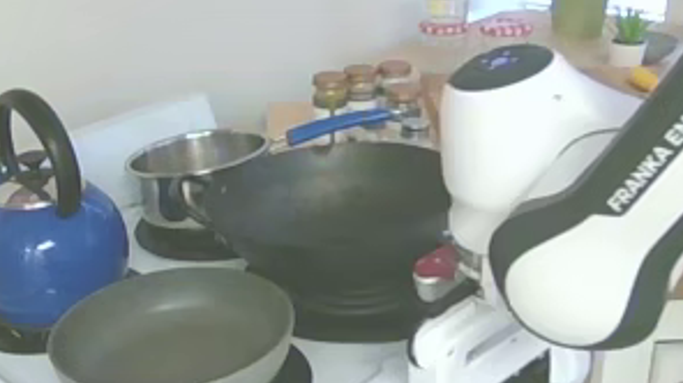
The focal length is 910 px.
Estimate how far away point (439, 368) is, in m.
0.645
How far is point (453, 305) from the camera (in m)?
0.650
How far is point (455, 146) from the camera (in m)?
0.602
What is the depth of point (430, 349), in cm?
64.6
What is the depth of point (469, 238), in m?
0.635
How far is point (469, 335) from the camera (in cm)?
64.8
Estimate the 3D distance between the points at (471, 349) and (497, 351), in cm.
2.6
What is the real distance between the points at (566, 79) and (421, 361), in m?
0.226
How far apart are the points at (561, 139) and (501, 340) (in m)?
0.175
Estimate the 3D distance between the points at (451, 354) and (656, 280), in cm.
20.0
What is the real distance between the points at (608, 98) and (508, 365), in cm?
23.1
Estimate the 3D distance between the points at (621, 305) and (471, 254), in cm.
16.2
